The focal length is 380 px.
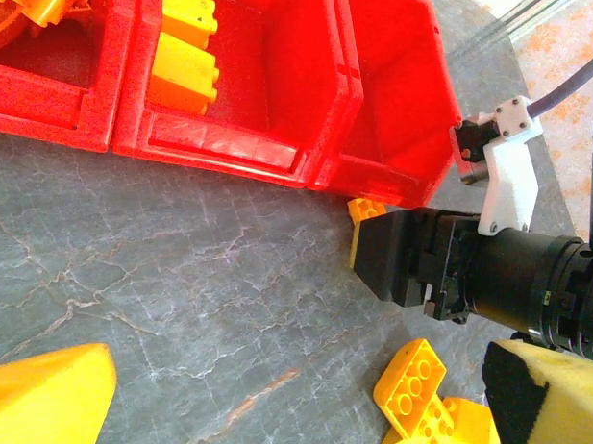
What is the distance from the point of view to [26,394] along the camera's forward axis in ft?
0.219

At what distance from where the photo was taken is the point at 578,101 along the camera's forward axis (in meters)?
0.620

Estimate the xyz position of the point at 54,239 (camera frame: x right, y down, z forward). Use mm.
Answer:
(-121, 9, 185)

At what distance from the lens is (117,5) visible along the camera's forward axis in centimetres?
15.6

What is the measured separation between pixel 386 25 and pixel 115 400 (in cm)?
34.7

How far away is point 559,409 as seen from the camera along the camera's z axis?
0.068 m

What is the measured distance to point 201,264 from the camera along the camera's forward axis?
0.738ft

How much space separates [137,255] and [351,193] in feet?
0.486

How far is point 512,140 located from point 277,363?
0.193 metres

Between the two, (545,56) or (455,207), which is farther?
(545,56)

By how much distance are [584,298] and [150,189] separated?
0.230 m

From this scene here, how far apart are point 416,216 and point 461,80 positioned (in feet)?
1.185

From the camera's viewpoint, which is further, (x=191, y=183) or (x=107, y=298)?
(x=191, y=183)

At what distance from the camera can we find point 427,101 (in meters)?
0.315

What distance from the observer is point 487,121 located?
0.222 meters

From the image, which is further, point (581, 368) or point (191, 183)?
point (191, 183)

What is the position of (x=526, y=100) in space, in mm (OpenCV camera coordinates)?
(130, -69, 213)

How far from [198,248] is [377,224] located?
0.376ft

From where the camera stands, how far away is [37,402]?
69 millimetres

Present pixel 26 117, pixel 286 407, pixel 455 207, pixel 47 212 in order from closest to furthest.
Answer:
pixel 26 117, pixel 47 212, pixel 286 407, pixel 455 207

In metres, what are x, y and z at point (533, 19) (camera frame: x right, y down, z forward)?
(0.430, -0.366, 0.684)

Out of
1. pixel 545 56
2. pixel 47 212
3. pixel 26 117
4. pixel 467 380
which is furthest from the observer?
pixel 545 56

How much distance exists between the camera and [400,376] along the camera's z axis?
259 mm
